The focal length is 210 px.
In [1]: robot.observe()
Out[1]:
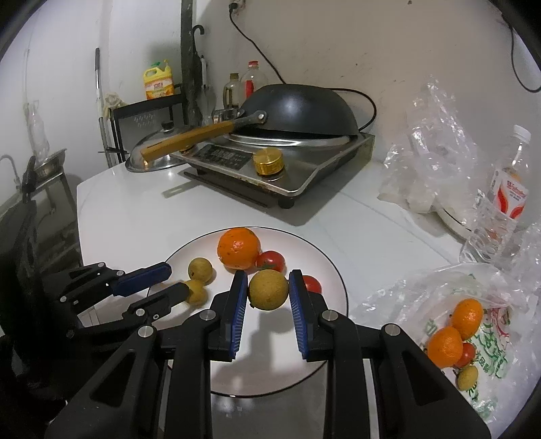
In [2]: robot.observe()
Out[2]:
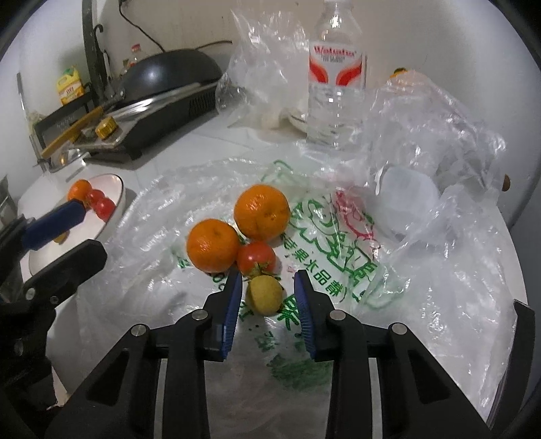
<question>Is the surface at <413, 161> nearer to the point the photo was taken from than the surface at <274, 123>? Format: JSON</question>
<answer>{"value": true}</answer>
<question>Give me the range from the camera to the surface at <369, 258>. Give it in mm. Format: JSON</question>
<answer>{"value_mm": 150}</answer>
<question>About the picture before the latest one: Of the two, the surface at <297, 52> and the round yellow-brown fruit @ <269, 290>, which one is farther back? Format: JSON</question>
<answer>{"value": "surface at <297, 52>"}</answer>
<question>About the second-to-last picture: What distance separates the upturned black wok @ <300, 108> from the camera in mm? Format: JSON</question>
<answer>{"value_mm": 362}</answer>
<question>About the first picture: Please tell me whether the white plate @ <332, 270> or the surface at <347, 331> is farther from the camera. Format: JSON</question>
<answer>{"value": "white plate @ <332, 270>"}</answer>
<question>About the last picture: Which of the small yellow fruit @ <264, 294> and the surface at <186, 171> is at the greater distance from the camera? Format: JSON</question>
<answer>{"value": "surface at <186, 171>"}</answer>
